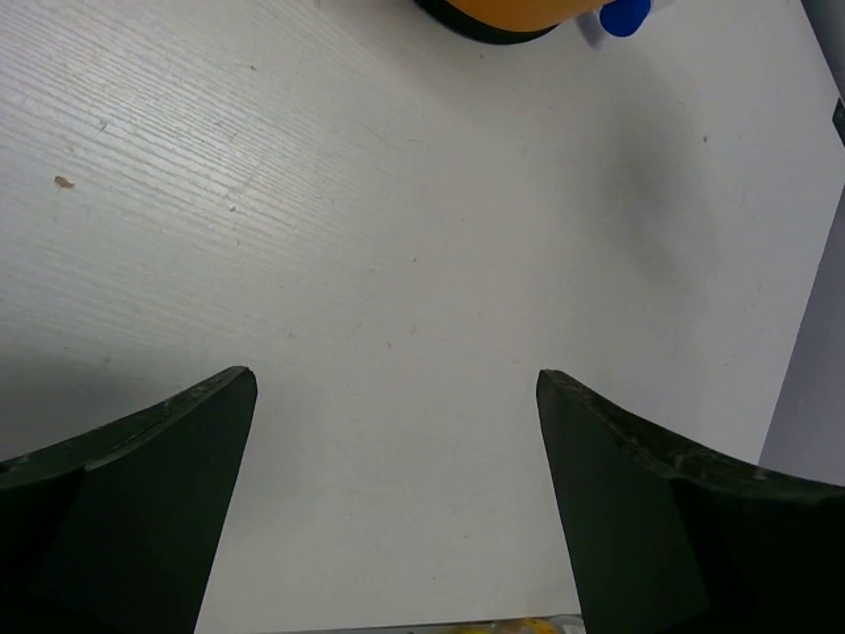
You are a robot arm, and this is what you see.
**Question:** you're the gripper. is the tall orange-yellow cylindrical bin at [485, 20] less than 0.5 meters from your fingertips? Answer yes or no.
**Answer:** Yes

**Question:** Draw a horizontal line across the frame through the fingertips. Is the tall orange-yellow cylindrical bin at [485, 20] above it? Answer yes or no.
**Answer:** Yes

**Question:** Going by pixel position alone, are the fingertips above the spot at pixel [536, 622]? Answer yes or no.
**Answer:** Yes

